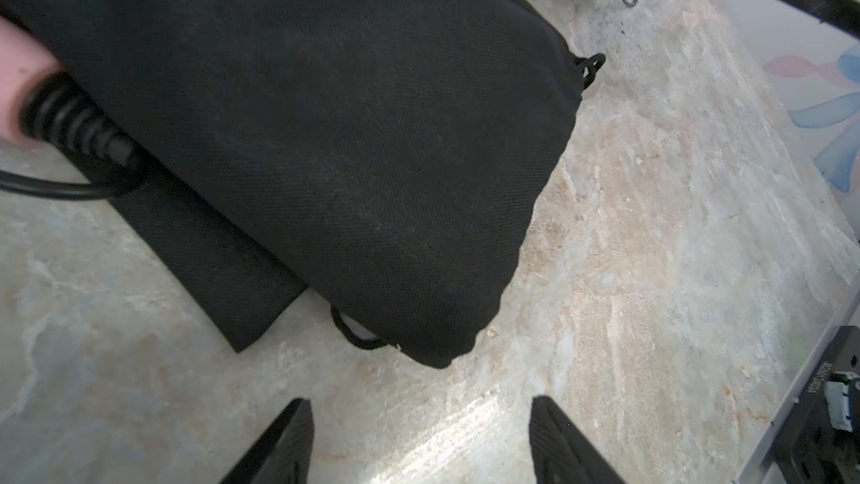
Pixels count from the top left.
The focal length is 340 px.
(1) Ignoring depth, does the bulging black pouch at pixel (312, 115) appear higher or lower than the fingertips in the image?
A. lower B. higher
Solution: B. higher
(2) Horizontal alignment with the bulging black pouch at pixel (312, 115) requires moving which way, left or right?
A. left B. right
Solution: A. left
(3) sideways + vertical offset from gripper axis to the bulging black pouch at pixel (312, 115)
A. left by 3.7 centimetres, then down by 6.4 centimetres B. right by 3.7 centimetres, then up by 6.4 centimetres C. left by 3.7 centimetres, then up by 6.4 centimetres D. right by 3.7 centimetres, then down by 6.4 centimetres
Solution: C. left by 3.7 centimetres, then up by 6.4 centimetres
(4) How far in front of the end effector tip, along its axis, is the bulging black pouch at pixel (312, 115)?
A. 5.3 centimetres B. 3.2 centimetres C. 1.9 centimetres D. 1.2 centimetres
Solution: A. 5.3 centimetres
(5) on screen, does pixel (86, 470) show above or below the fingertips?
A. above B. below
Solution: B. below
